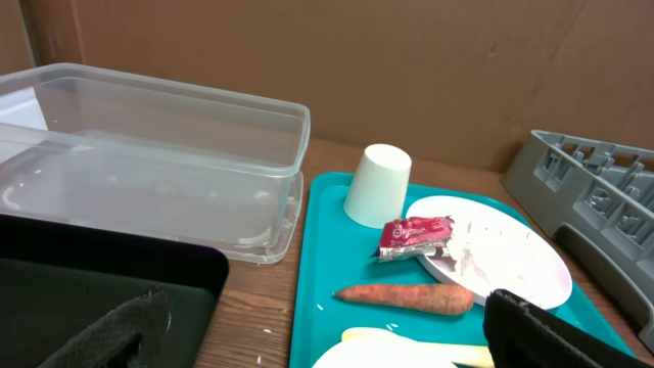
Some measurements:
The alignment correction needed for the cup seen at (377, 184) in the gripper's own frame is 5.6 cm right and 9.5 cm down.
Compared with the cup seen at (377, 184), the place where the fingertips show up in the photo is lower.
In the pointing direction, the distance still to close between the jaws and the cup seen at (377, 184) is 27.1 cm.
